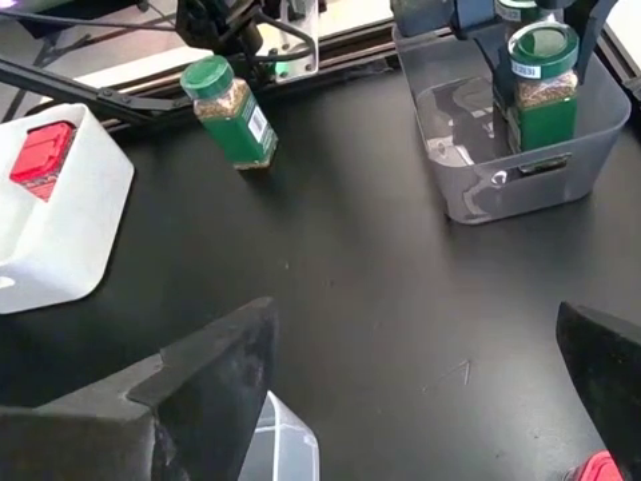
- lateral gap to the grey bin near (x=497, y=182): right by 7 cm
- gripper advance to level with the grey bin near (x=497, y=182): 21 cm
